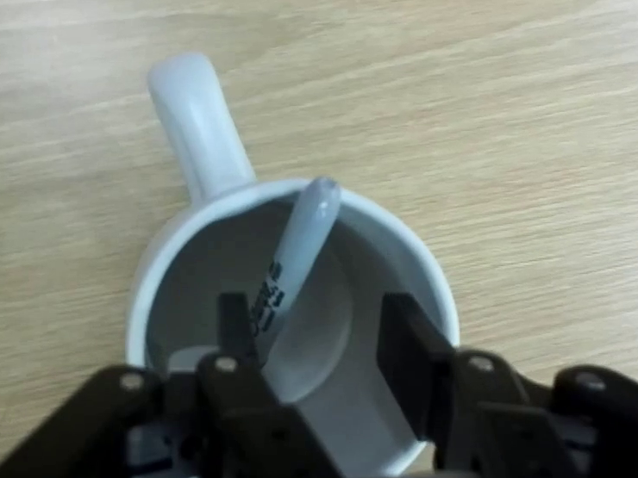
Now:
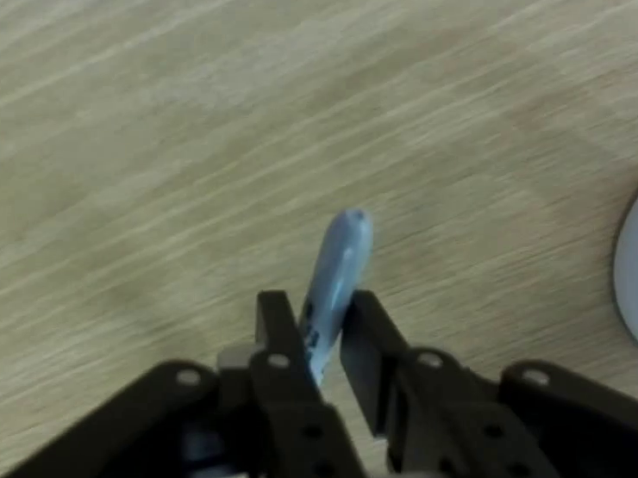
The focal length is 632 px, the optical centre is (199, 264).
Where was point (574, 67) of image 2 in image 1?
[131, 153]
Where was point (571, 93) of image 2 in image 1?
[128, 171]
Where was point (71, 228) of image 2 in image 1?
out of view
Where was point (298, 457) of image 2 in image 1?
on the gripper
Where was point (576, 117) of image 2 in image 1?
[130, 190]
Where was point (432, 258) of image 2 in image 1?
[10, 279]
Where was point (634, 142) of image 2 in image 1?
[172, 220]
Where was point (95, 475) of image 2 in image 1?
on the gripper
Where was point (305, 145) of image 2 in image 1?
out of view
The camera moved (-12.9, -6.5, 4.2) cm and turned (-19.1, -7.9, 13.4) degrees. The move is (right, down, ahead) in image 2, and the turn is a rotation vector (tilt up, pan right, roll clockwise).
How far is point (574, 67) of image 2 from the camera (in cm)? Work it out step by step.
In image 1: (131, 153)
Lens distortion: small
Without the rotation = (131, 153) rotated by (19.1, 7.9, -13.4) degrees = (162, -72)
Shift in x = 162 - 574 = -412 px
Pixels from centre = 162 - 199 = -37 px
Depth = (focal length · move right - pixels from centre · move ahead) / shift = (632 · (-12.9) - (-37) · 4.2) / (-412) = (-8152.8 - (-155.4)) / (-412) = -7997.4 / (-412) = 19.4 cm
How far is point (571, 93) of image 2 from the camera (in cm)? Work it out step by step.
In image 1: (128, 171)
Lens distortion: small
Without the rotation = (128, 171) rotated by (19.1, 7.9, -13.4) degrees = (165, -49)
Shift in x = 165 - 571 = -406 px
Pixels from centre = 165 - 199 = -34 px
Depth = (focal length · move right - pixels from centre · move ahead) / shift = (632 · (-12.9) - (-34) · 4.2) / (-406) = (-8152.8 - (-142.8)) / (-406) = -8010 / (-406) = 19.7 cm
